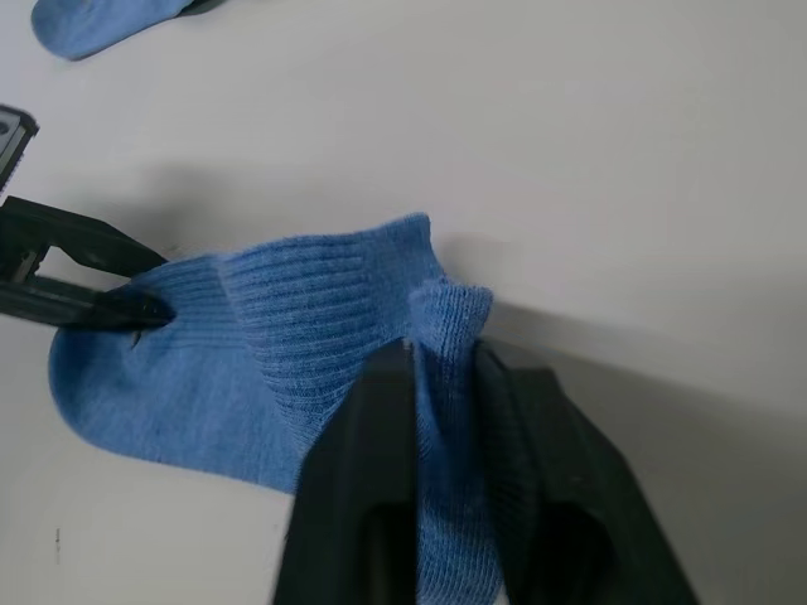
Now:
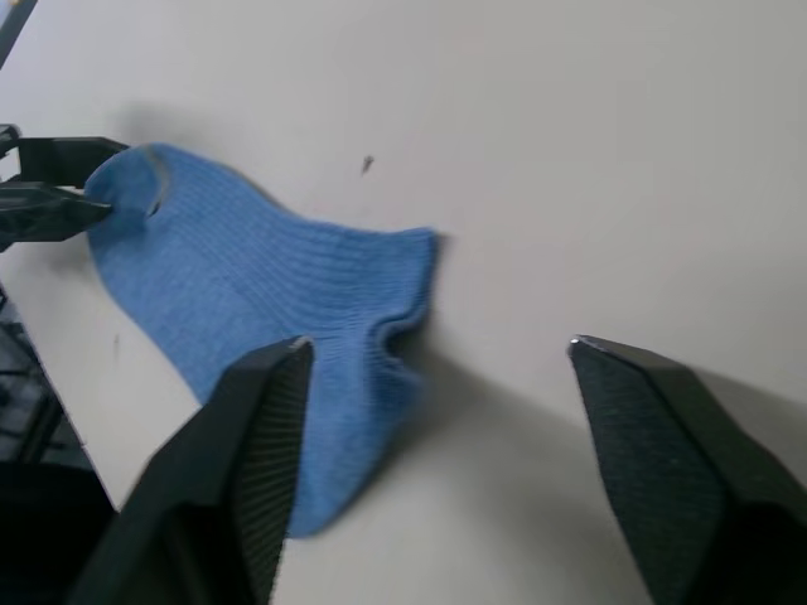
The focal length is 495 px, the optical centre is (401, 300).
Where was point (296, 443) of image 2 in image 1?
on the gripper
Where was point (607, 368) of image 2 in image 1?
on the gripper
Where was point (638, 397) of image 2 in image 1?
on the gripper
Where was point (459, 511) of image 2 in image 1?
out of view
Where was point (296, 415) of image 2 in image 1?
on the gripper
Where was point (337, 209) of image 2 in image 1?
hidden
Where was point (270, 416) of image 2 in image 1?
on the gripper
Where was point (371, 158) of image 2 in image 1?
hidden
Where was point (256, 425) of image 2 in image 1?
on the gripper
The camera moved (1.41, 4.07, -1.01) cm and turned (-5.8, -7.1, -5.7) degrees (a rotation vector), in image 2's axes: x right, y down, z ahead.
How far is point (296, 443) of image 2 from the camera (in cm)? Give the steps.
Match in image 1: it moves with the camera, so can't triangulate
Depth by eye ~ 8.9 cm
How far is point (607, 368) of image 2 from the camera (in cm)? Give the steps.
Match in image 1: it moves with the camera, so can't triangulate
Depth by eye ~ 8.7 cm
